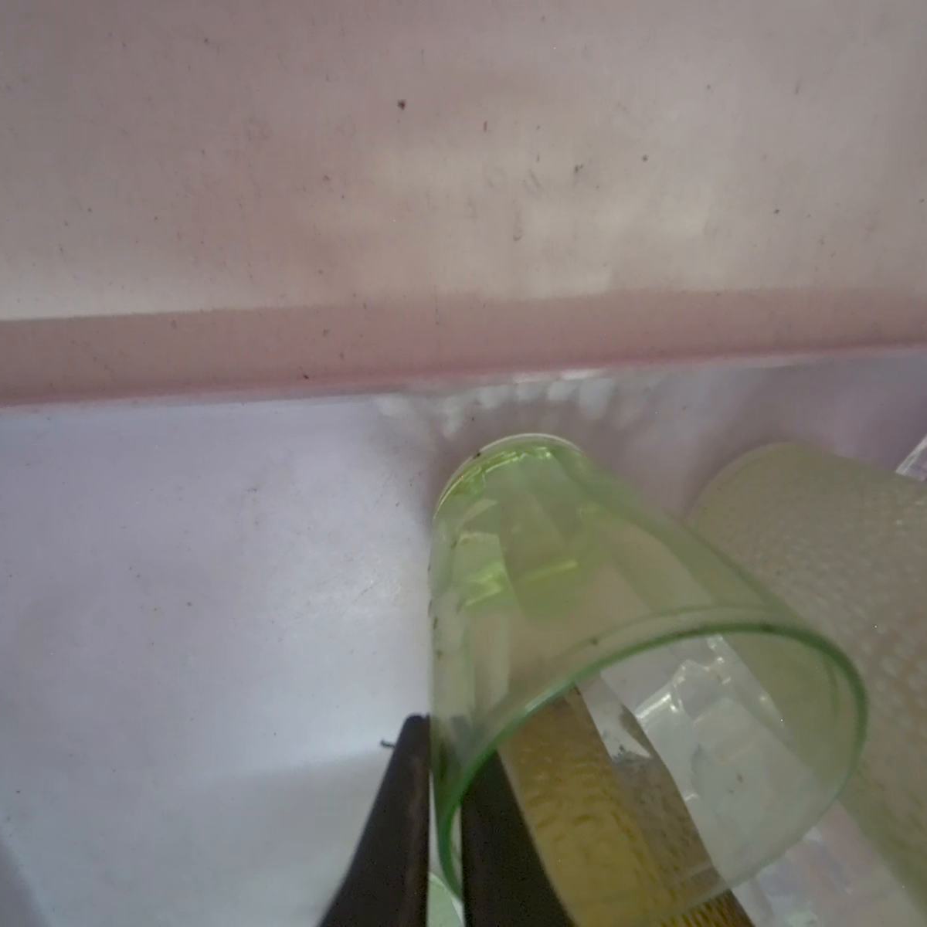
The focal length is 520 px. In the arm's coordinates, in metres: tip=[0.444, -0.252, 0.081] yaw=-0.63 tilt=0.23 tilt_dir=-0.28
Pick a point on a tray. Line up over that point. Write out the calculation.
Tray: pixel (106, 603)
Spot straight below the gripper: (394, 560)
Error right in the image ≈ -0.077 m
Error up in the image ≈ -0.002 m
Image right, in the arm's axes = (cos(yaw), sin(yaw)) = (cos(-0.63), sin(-0.63)) = (0.808, -0.589)
Image up, in the arm's axes = (-sin(yaw), cos(yaw)) = (0.589, 0.808)
Move = error right × image right + error up × image up = -0.077 × (0.808, -0.589) + (-0.002) × (0.589, 0.808) = (-0.063, 0.044) m
Target = tip + move = (0.444, -0.252) + (-0.063, 0.044) = (0.381, -0.208) m
Distance to move = √((-0.063)² + 0.044²) = 0.077 m
Lined up already (within 0.02 m)? 0.077 ≥ 0.02, so no
